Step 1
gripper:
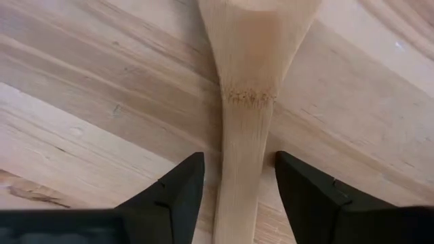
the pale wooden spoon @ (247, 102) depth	83 mm
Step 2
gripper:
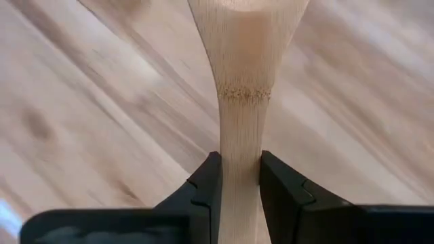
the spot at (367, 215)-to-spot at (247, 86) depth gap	51 mm
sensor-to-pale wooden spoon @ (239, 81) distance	86 mm
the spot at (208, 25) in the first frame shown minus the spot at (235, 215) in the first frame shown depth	-25 mm
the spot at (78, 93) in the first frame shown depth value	84 mm
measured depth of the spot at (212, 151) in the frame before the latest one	93 mm
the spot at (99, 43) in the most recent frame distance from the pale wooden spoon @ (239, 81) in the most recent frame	166 mm
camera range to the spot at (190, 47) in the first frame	79 mm
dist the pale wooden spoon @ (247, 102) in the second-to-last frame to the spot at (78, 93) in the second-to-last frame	65 mm
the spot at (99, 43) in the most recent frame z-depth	193 mm
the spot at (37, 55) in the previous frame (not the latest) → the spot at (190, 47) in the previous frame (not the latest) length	56 mm
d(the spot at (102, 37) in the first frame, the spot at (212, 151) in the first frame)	60 mm
